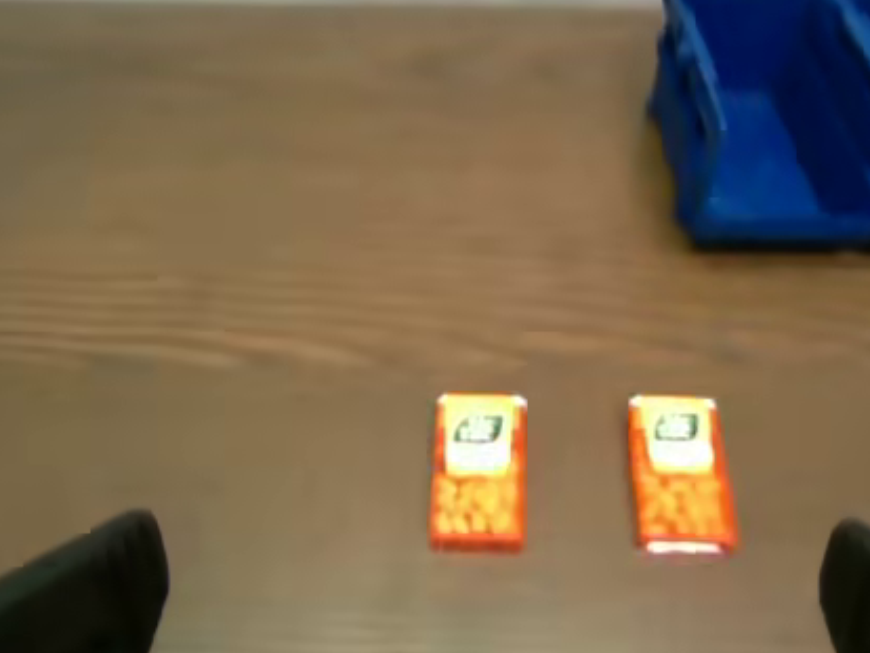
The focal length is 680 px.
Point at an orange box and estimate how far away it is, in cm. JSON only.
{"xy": [677, 462], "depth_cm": 27.9}
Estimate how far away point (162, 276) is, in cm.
35.4
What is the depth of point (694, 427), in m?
0.287
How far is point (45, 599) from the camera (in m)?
0.076
